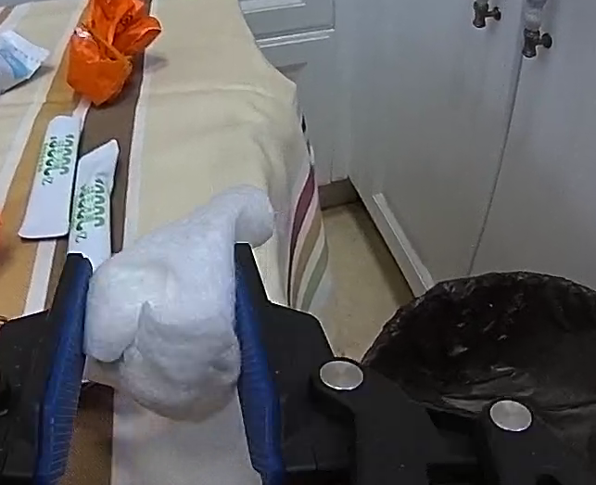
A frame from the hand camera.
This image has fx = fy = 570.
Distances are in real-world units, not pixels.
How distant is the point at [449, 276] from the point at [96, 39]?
60.0 cm.
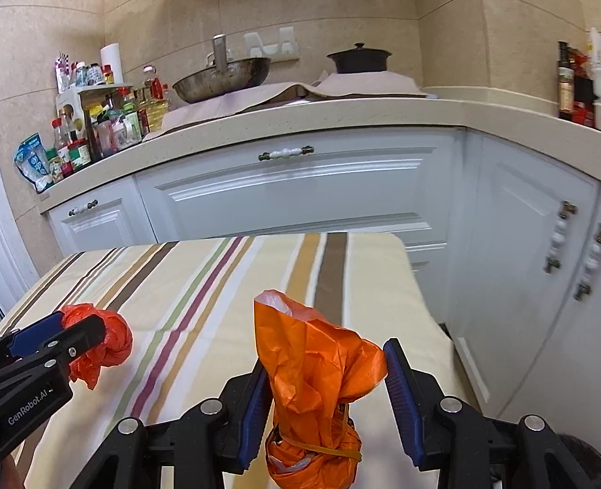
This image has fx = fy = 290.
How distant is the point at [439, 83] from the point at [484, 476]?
112.8 cm.
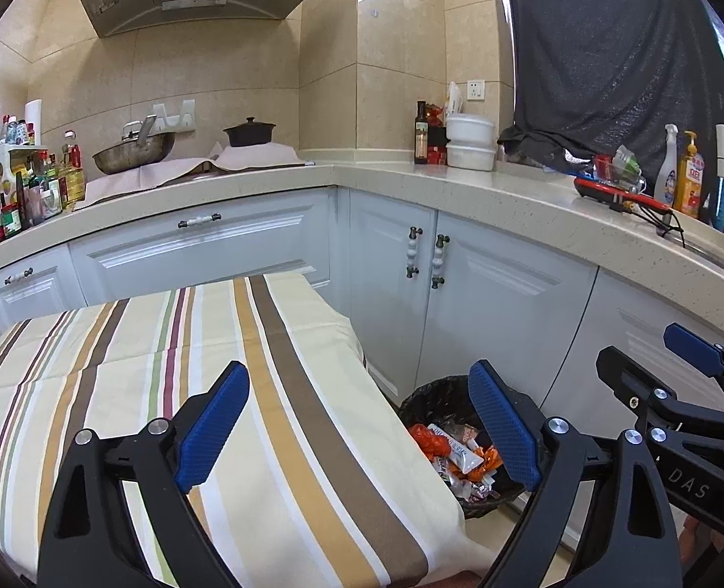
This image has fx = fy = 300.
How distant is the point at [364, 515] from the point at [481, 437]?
41.3 cm.
